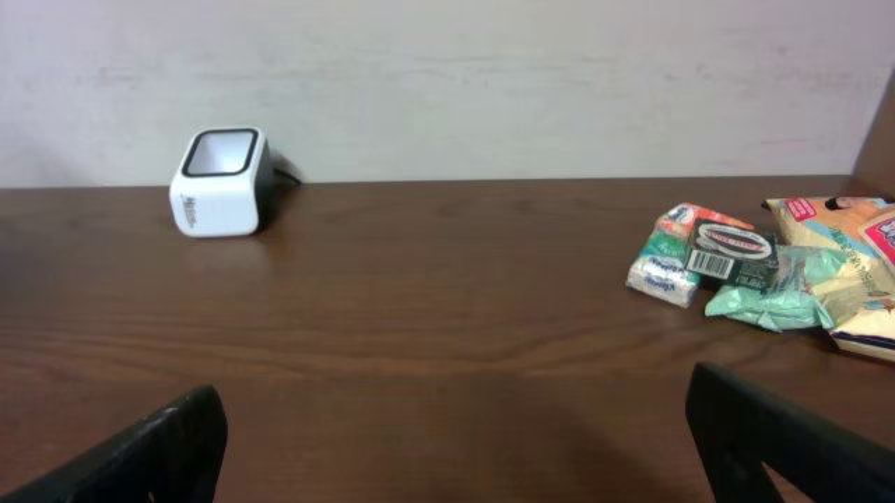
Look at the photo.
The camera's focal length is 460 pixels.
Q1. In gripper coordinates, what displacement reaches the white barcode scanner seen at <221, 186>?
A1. left: 0.230 m, down: 0.062 m, forward: 0.375 m

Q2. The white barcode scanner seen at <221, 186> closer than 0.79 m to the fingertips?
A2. yes

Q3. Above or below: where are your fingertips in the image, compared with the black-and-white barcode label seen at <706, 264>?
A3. below

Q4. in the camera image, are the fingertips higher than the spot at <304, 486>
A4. yes

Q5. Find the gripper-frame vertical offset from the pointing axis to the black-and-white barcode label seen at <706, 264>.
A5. down: 0.093 m

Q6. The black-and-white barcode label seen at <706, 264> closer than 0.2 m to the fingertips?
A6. no

